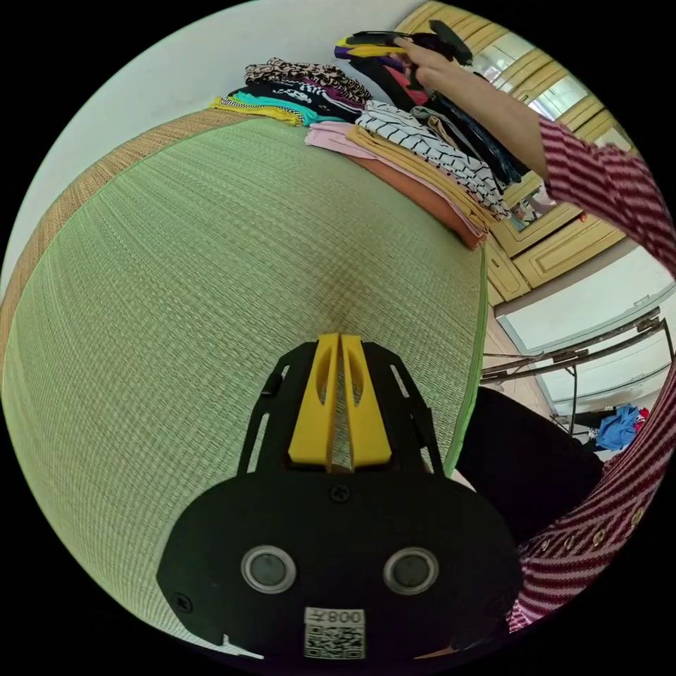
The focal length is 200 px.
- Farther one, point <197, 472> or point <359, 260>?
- Point <359, 260>.
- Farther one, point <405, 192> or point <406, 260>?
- Point <405, 192>.
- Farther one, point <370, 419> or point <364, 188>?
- Point <364, 188>.
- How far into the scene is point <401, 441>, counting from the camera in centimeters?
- 6.6 centimetres.
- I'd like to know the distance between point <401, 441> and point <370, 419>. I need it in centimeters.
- 1.5 centimetres.
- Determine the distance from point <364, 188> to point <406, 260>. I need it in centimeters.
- 20.1 centimetres.
